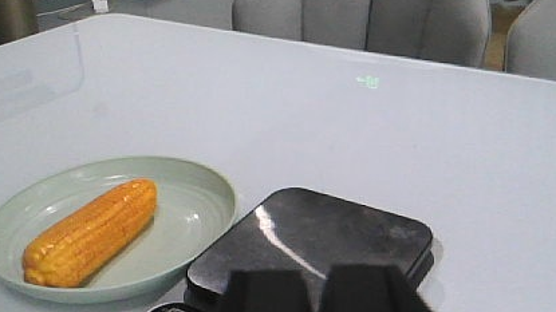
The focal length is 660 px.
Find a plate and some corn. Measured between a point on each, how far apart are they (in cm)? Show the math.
Plate: pixel (194, 212), depth ≈ 56.4 cm
Corn: pixel (85, 240), depth ≈ 47.8 cm
Gap across the image ≈ 6.6 cm
Depth gap = 56.4 - 47.8 = 8.6 cm
Distance = √(gap across the image² + depth gap²) = √(6.6² + 8.6²) = 10.8 cm
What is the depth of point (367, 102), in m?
0.798
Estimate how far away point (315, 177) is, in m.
0.632
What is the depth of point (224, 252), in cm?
46.1
